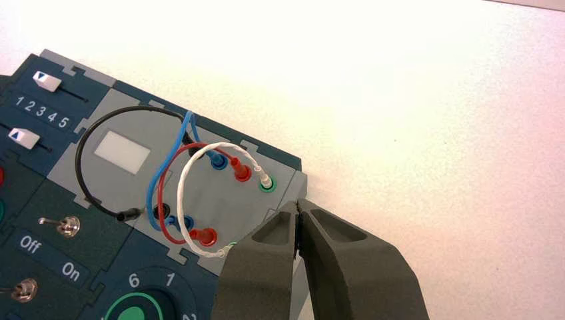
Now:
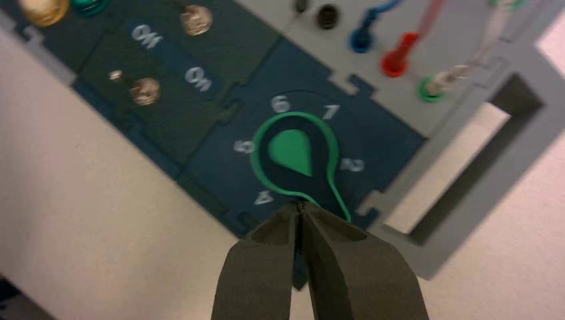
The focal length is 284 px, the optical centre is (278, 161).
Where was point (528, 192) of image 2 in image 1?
hidden
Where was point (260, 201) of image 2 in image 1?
out of view
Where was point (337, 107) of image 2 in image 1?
[173, 275]
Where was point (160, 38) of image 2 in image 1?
[39, 244]
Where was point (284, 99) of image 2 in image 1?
[135, 276]
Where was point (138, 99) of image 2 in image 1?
[20, 299]
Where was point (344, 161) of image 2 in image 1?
[183, 316]
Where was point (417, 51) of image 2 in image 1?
[222, 224]
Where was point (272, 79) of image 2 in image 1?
[127, 261]
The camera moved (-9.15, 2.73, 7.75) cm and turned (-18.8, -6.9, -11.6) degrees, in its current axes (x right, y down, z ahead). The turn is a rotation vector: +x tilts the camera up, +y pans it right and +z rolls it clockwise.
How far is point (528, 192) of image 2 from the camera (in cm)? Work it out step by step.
Match in image 1: hidden, so can't triangulate
Estimated depth ~ 21.6 cm
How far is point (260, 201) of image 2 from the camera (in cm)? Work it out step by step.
Match in image 1: out of view, so can't triangulate
Estimated depth ~ 16.2 cm
